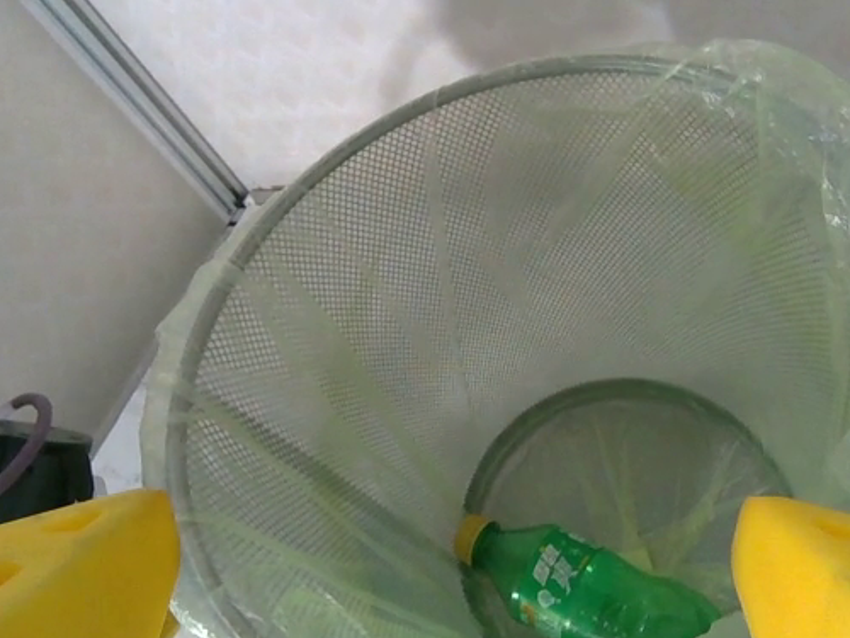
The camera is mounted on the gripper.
Give a pixel on a green bottle, and its distance along the optical axis in cm. (589, 591), 37.1 cm
